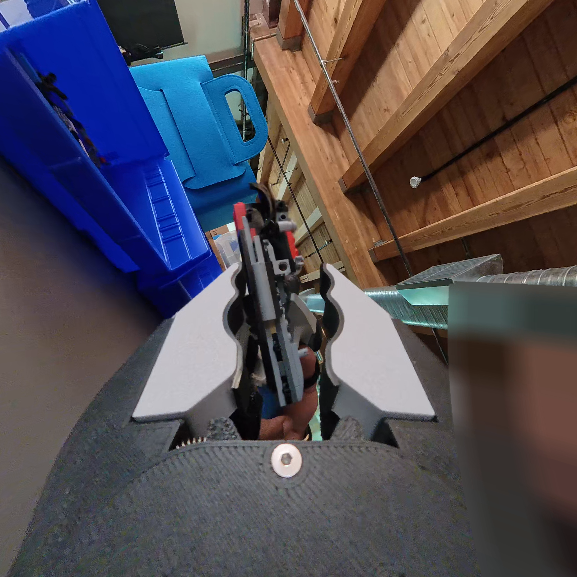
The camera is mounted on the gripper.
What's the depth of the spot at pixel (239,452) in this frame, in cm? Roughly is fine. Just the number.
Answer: 5
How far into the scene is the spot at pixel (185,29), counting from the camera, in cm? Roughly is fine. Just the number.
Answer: 362
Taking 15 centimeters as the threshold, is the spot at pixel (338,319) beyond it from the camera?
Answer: no
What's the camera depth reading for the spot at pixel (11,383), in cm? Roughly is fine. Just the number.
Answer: 11
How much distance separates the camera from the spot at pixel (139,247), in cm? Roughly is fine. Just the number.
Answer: 25
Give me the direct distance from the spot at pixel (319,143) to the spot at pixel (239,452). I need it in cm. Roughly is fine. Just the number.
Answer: 467
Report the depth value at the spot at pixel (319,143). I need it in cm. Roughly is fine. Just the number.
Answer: 404
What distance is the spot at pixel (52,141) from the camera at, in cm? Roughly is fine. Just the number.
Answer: 17
